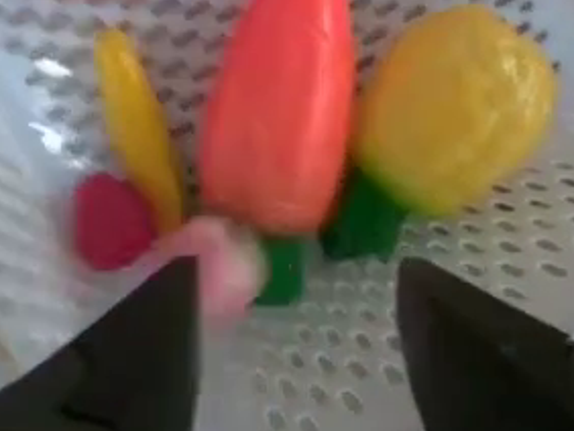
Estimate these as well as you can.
1. Which of the red berry or the yellow lemon does not have the other one to its right, from the camera's view?
the yellow lemon
2. If both were moved onto an empty tray, which would take up more of its surface, the red berry or the yellow lemon?
the yellow lemon
3. After mirroring the image left-to-right, would the orange carrot sit to the right or left of the red berry?
left
4. Which of the red berry or the yellow lemon would a compact lightbox more easily hold for photographing?
the red berry
5. With the camera looking straight north, which compass direction, west or east, leads from the yellow lemon toward the orange carrot?
west
